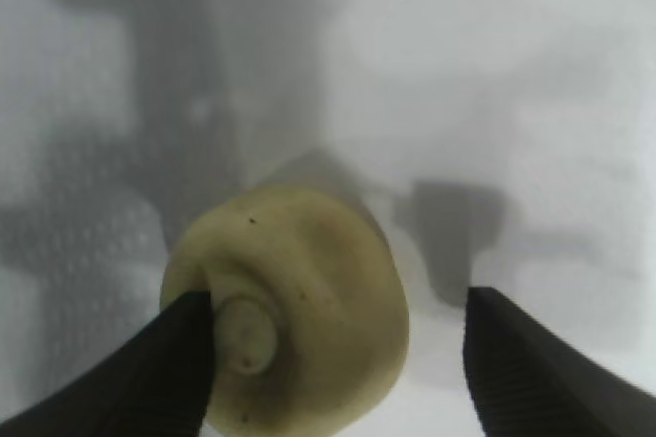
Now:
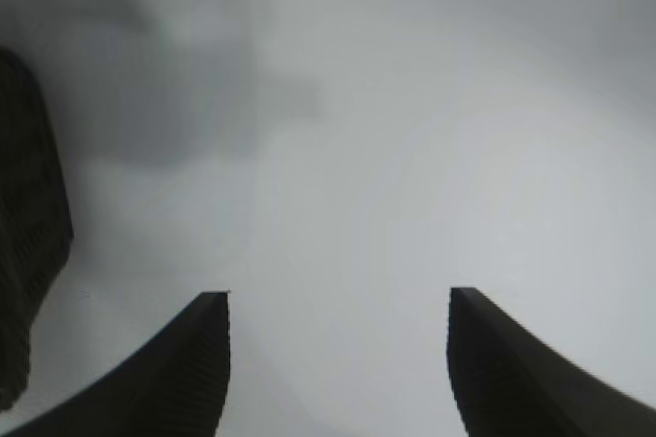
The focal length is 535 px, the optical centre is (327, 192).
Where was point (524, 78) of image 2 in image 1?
out of view
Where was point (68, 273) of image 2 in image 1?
out of view
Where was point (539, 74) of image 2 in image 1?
out of view
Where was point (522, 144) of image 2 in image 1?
out of view
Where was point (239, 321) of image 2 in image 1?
out of view
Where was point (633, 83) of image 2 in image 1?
out of view
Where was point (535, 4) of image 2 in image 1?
out of view
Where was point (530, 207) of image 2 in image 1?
out of view
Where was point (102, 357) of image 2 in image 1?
out of view
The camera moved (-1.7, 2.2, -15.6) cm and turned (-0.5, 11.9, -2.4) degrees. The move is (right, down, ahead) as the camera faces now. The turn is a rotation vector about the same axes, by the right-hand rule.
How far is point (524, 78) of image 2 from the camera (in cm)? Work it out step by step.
Match in image 1: out of view, so can't triangulate
Depth: about 29.2 cm
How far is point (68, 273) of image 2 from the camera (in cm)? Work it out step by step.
Match in image 1: out of view, so can't triangulate
Depth: about 31.9 cm
